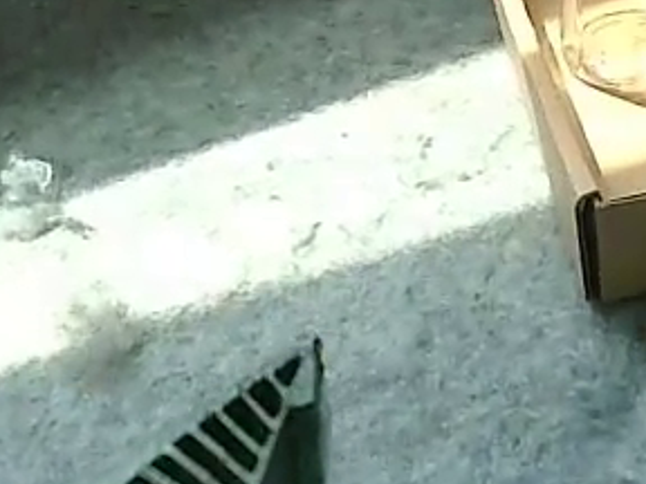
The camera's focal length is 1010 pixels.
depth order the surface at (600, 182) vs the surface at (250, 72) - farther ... the surface at (250, 72)
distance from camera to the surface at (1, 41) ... 16.3 inches
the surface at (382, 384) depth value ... 10.5 inches
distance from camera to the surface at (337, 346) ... 10.9 inches
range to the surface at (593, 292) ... 9.9 inches
